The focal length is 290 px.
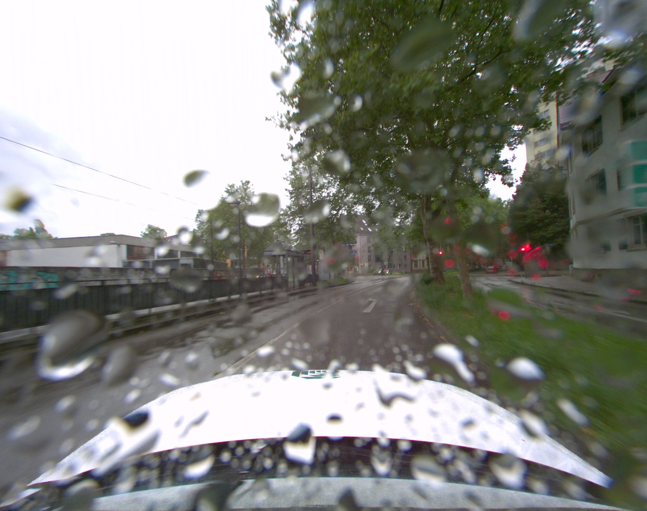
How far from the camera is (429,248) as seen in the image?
15.9 m

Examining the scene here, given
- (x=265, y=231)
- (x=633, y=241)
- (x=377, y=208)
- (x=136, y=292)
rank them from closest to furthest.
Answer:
1. (x=136, y=292)
2. (x=633, y=241)
3. (x=377, y=208)
4. (x=265, y=231)

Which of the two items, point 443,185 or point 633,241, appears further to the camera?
point 633,241

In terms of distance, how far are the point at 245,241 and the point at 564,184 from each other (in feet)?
166

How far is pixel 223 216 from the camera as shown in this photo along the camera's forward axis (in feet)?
162

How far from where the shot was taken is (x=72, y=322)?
19.6 feet

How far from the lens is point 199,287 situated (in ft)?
34.1

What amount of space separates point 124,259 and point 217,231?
2248 centimetres

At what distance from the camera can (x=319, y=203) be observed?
35478 mm

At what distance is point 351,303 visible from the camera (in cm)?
1103

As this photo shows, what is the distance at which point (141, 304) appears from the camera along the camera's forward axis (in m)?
7.87

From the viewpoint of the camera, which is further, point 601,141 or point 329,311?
point 329,311

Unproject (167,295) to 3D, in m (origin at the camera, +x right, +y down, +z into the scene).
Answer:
(-4.91, 1.23, 8.83)

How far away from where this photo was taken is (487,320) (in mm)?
5665

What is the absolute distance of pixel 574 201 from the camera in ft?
9.72

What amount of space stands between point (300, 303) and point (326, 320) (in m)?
4.07

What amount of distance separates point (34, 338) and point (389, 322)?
23.9 feet

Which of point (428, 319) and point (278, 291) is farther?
point (278, 291)

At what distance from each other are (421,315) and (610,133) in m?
5.69

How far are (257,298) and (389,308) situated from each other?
648cm

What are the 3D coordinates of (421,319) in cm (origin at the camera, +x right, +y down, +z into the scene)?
(244, 159, 737)

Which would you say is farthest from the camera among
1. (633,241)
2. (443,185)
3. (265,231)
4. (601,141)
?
(265,231)

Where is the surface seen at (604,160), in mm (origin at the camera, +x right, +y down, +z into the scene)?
(2579, -867, 2804)
